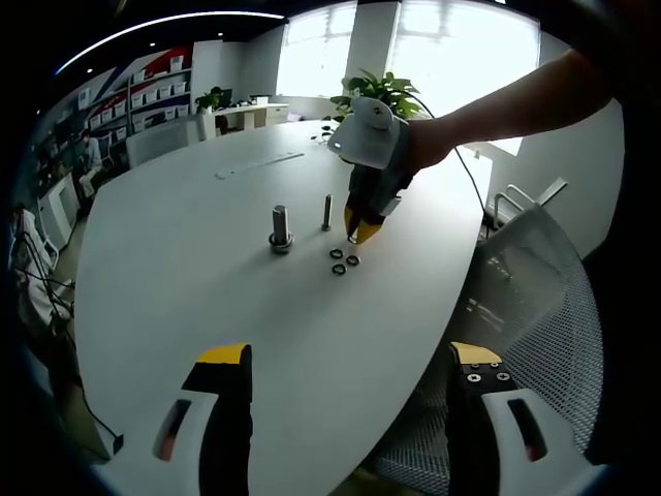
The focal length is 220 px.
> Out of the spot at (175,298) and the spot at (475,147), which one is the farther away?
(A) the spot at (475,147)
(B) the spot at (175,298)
A
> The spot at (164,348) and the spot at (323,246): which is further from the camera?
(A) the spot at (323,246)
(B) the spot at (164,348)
A
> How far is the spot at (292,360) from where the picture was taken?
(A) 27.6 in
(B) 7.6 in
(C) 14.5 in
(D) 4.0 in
B
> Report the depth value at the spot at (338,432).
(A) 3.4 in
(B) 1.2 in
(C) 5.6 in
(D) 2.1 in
C
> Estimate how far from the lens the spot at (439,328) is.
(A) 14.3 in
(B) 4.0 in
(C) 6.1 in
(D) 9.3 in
D
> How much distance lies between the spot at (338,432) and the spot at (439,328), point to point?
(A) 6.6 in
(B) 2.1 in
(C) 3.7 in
A
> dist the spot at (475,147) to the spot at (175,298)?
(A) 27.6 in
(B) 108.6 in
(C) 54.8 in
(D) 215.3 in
B
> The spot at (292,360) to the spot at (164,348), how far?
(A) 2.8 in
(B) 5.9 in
B
